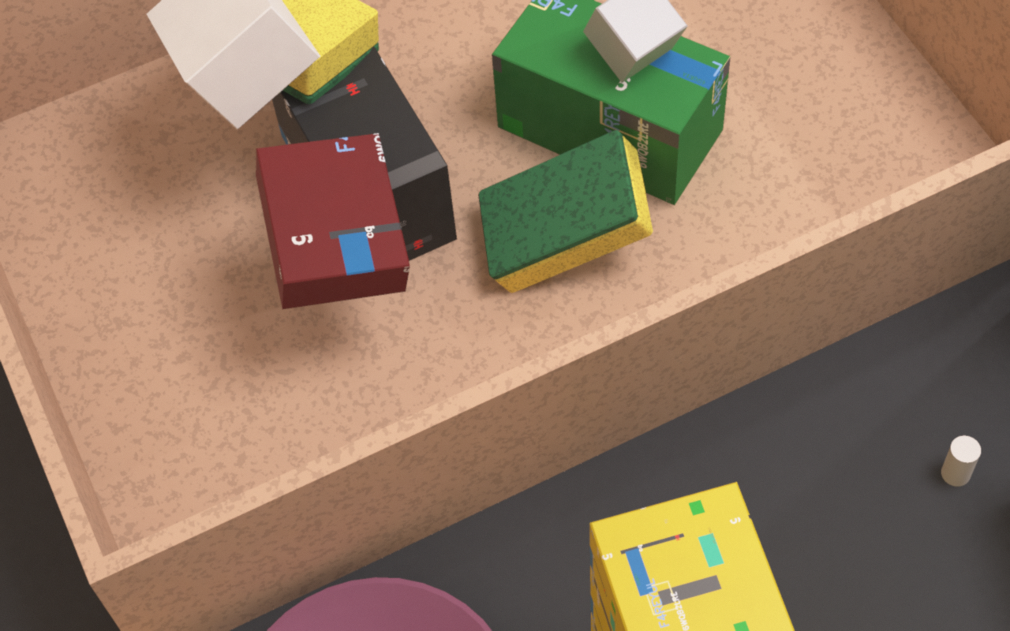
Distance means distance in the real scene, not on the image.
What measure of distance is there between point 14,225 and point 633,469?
1.362 feet

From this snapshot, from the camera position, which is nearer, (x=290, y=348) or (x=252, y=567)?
(x=252, y=567)

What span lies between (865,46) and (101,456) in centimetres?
54.3

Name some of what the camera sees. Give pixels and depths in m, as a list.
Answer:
- block [634, 33]: 0.974 m

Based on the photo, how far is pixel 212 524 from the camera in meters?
0.83

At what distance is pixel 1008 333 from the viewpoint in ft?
3.27

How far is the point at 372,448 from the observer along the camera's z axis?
2.768 feet

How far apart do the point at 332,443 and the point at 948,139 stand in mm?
425

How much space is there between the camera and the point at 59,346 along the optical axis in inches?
40.13

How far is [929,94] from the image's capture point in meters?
1.08

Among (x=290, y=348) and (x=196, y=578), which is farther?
(x=290, y=348)

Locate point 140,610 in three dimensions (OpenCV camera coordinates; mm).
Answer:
(-183, 148, 859)

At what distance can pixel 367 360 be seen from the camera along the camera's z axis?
3.296 feet

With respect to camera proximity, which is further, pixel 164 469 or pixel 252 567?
pixel 164 469

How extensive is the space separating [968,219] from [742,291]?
0.498ft

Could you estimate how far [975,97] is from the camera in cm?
106.0

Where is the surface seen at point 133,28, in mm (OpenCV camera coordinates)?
(-238, -183, 1098)

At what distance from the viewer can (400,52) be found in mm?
1122
